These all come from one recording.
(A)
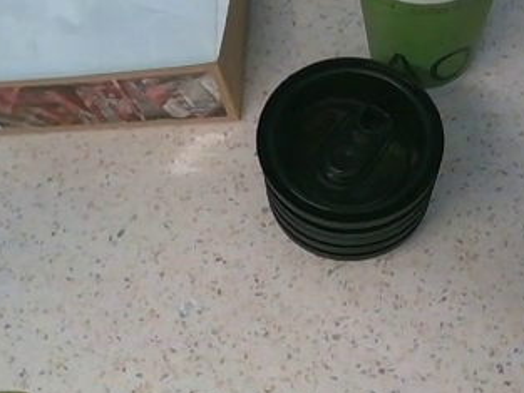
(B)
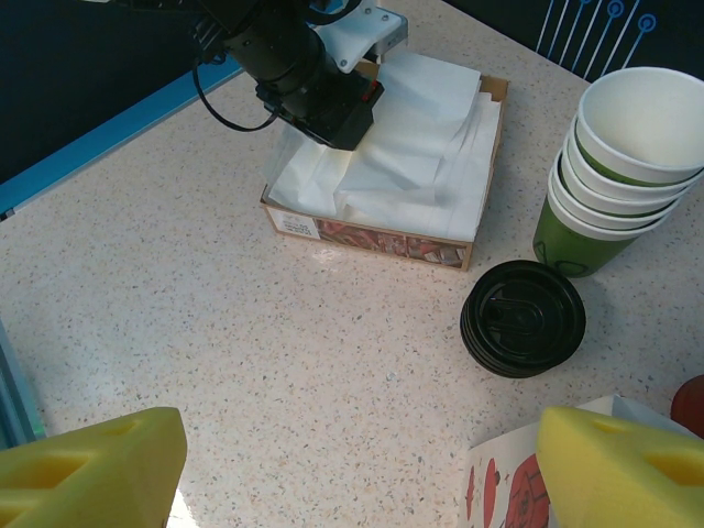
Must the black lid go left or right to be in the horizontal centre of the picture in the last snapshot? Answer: left
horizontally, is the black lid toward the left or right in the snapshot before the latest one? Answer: right
